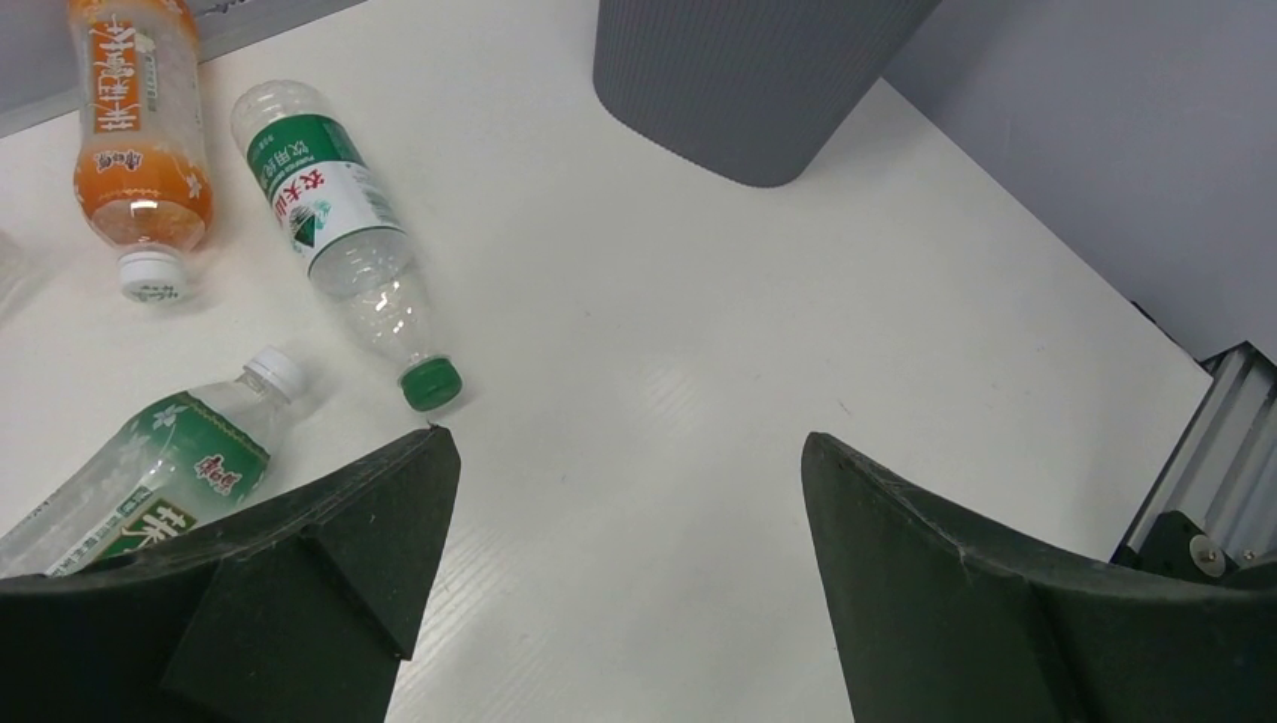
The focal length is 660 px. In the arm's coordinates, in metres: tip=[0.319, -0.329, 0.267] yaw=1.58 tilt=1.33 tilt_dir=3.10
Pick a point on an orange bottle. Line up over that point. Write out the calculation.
Orange bottle: at (139, 128)
Going straight down, the gripper lands at: (543, 581)
Offset right in the image: about -0.250 m
Offset up in the image: about 0.225 m
Image right, in the arm's axes = (cos(yaw), sin(yaw)) = (cos(1.58), sin(1.58)) = (-0.009, 1.000)
Image up, in the arm's axes = (-sin(yaw), cos(yaw)) = (-1.000, -0.009)
Move = offset right * image right + offset up * image up = -0.250 * (-0.009, 1.000) + 0.225 * (-1.000, -0.009) = (-0.223, -0.252) m
New position = tip + move = (0.319, -0.329) + (-0.223, -0.252) = (0.096, -0.581) m
Length of the move = sqrt((-0.223)^2 + (-0.252)^2) = 0.337 m
Lined up already (within 0.02 m)? 0.337 >= 0.02, so no
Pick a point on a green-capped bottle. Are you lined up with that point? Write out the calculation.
Green-capped bottle: at (344, 226)
Going straight down, the gripper lands at: (543, 581)
Offset right in the image: about -0.132 m
Offset up in the image: about 0.179 m
Image right, in the arm's axes = (cos(yaw), sin(yaw)) = (cos(1.58), sin(1.58)) = (-0.009, 1.000)
Image up, in the arm's axes = (-sin(yaw), cos(yaw)) = (-1.000, -0.009)
Move = offset right * image right + offset up * image up = -0.132 * (-0.009, 1.000) + 0.179 * (-1.000, -0.009) = (-0.178, -0.134) m
New position = tip + move = (0.319, -0.329) + (-0.178, -0.134) = (0.141, -0.463) m
Length of the move = sqrt((-0.178)^2 + (-0.134)^2) = 0.223 m
Lined up (within 0.02 m)? 0.223 >= 0.02, so no
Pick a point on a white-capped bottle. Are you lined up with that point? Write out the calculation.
White-capped bottle: at (151, 475)
Going straight down, the gripper lands at: (543, 581)
Offset right in the image: about -0.188 m
Offset up in the image: about 0.031 m
Image right, in the arm's axes = (cos(yaw), sin(yaw)) = (cos(1.58), sin(1.58)) = (-0.009, 1.000)
Image up, in the arm's axes = (-sin(yaw), cos(yaw)) = (-1.000, -0.009)
Move = offset right * image right + offset up * image up = -0.188 * (-0.009, 1.000) + 0.031 * (-1.000, -0.009) = (-0.029, -0.188) m
New position = tip + move = (0.319, -0.329) + (-0.029, -0.188) = (0.290, -0.517) m
Length of the move = sqrt((-0.029)^2 + (-0.188)^2) = 0.190 m
Lined up (within 0.02 m)? 0.190 >= 0.02, so no
